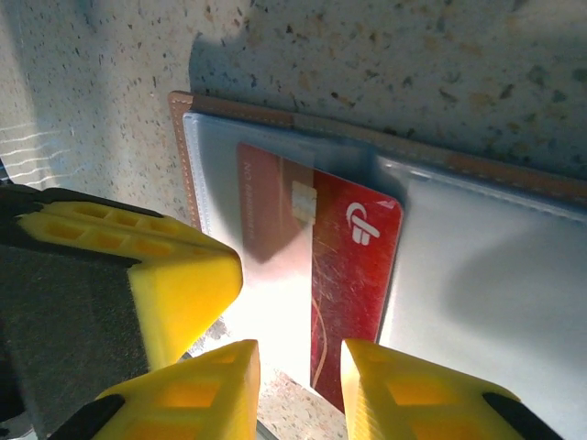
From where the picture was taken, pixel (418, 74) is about 7.3 cm away.
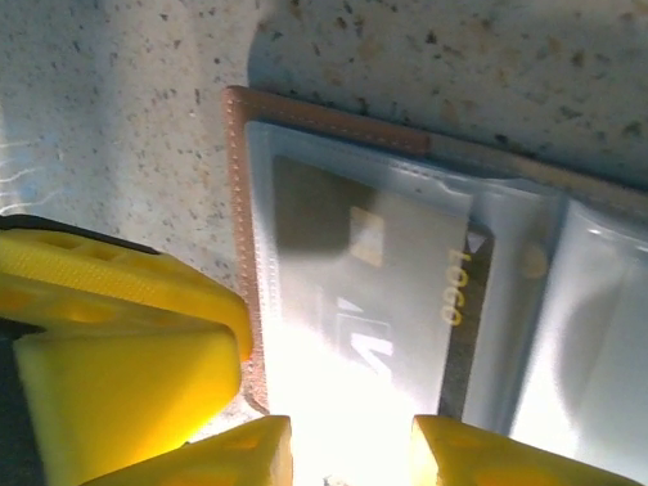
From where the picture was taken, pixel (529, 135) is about 7.8 cm away.
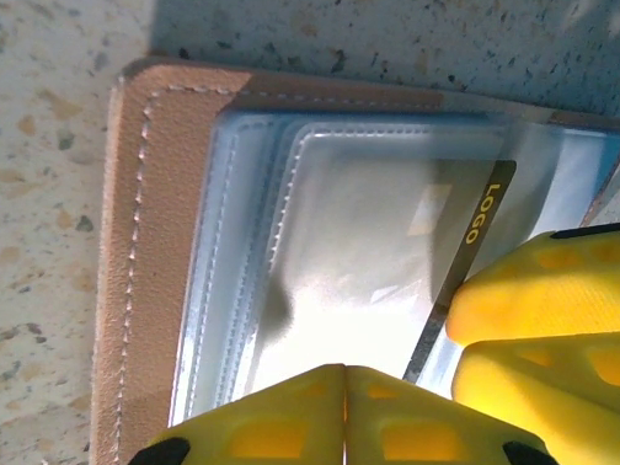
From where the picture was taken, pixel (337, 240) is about 9.1 cm away.
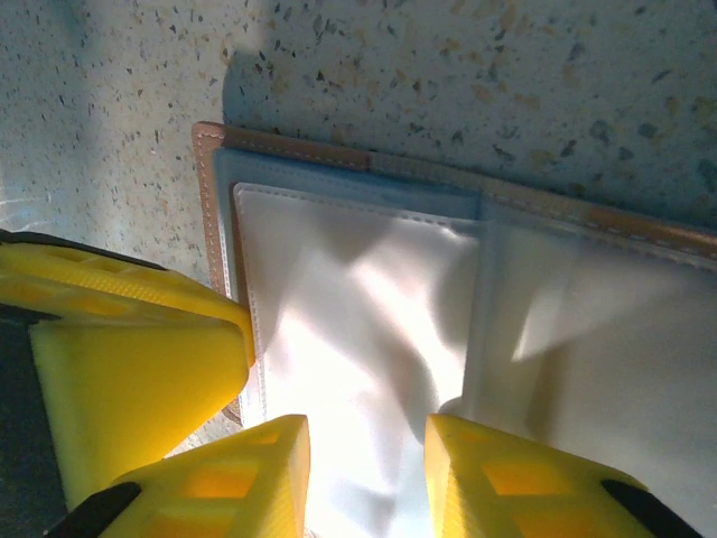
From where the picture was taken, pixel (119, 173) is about 16.9 cm away.
